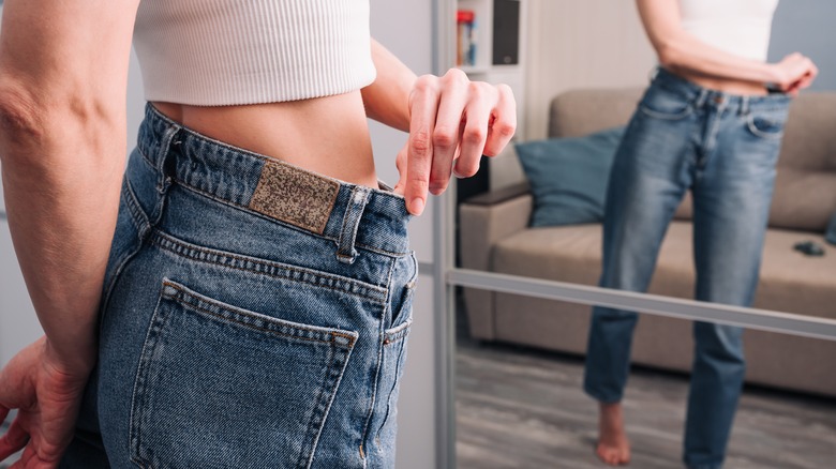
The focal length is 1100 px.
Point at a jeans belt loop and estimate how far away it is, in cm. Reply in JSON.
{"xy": [352, 224], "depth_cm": 78.9}
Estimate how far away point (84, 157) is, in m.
0.771
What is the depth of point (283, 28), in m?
0.813
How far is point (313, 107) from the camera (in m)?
0.836
